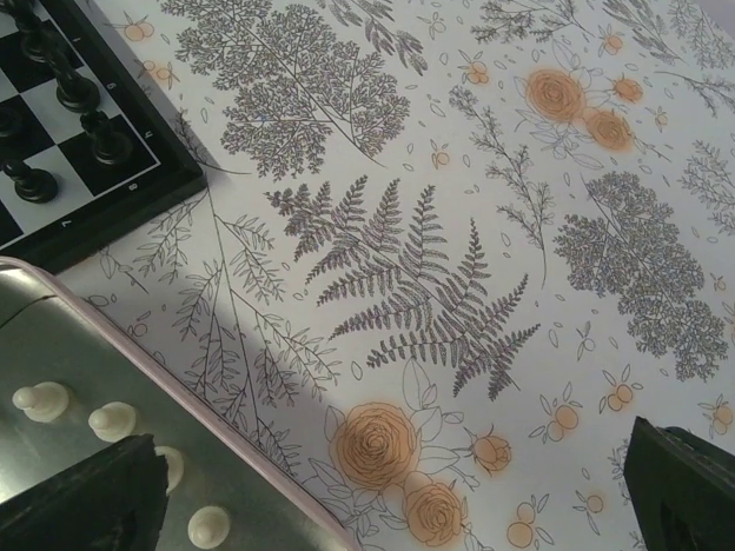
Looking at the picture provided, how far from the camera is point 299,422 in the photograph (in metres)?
0.233

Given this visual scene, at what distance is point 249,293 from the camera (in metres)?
0.248

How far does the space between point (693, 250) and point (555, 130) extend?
111mm

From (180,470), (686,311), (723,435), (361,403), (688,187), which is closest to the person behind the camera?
(180,470)

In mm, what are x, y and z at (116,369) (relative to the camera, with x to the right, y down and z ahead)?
(-109, 41, 224)

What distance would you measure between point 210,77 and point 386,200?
11.8 centimetres

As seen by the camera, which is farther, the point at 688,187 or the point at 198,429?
the point at 688,187

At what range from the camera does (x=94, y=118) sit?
9.48 inches

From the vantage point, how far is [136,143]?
24.5 cm

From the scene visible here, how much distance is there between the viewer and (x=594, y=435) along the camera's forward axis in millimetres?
251

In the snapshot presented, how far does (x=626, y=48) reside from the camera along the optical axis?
33.6 cm

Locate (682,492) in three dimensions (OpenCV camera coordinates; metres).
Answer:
(0.052, 0.036, 0.079)

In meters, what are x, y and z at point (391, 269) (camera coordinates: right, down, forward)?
(0.013, -0.003, 0.263)

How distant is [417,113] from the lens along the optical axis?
0.294 metres

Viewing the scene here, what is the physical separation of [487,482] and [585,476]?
2.06 inches

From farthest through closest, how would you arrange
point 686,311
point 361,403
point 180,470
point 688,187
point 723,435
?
point 688,187 → point 686,311 → point 723,435 → point 361,403 → point 180,470

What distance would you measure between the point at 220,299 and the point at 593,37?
29.7cm

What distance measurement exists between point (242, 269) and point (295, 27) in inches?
5.95

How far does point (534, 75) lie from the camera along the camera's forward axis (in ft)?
1.038

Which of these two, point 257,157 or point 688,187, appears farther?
point 688,187

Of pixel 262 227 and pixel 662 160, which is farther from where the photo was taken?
pixel 662 160

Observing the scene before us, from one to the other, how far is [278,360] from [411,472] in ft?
0.266

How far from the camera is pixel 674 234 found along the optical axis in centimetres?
29.5
